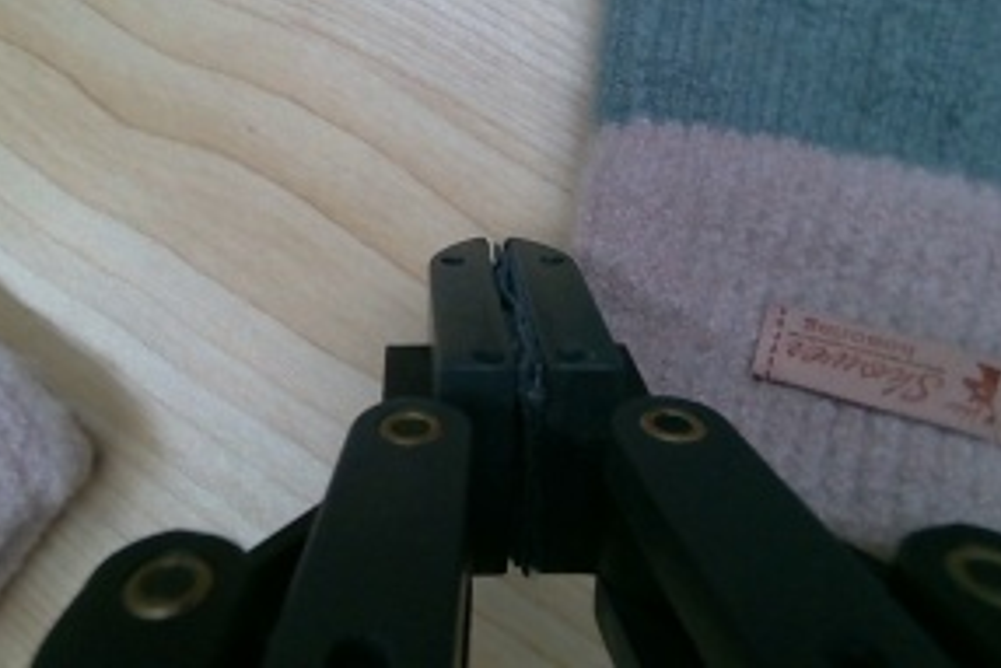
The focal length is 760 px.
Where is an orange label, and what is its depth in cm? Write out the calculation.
Pixel: (880, 368)
Edges: (882, 408), (902, 337)
Apparent size = √((902 - 882)² + (408 - 337)²) = 74 px
Real size ≈ 1.1 cm
Distance = focal length · real size / apparent size = 760 · 1.1 / 74 = 11.3 cm
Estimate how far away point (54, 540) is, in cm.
12.4
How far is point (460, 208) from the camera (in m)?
0.126
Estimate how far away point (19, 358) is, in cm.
12.3
